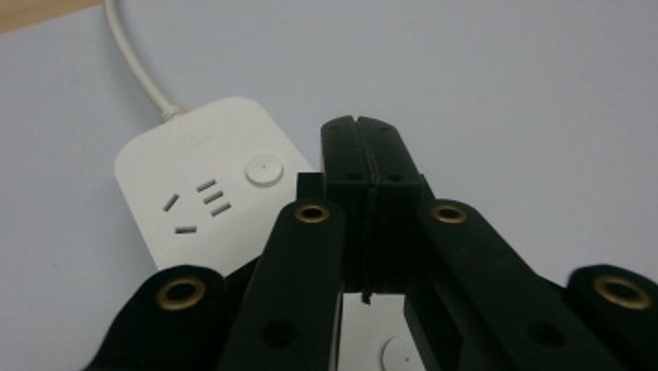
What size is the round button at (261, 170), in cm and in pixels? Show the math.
Actual size ≈ 1.5 cm
Endpoints: (245, 170), (282, 170)
Size in pixels = 282 - 245 = 37 px
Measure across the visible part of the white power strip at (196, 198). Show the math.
Actual size ≈ 6.6 cm
Endpoints: (140, 227), (295, 149)
Size in pixels = √((295 - 140)² + (227 - 149)²) = 174 px
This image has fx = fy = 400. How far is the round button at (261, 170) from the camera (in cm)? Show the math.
Distance from the camera = focal length × actual size / size in pixels = 400 × 1.5 / 37 = 16.2 cm
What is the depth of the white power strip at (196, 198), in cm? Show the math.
Distance from the camera = focal length × actual size / size in pixels = 400 × 6.6 / 174 = 15.2 cm
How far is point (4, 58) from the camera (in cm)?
25.3
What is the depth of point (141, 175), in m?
0.16
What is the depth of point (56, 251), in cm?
17.5
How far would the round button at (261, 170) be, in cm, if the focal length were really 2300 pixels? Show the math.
Distance from the camera = focal length × actual size / size in pixels = 2300 × 1.5 / 37 = 93.2 cm
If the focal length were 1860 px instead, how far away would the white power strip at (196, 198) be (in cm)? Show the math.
Distance from the camera = focal length × actual size / size in pixels = 1860 × 6.6 / 174 = 70.6 cm
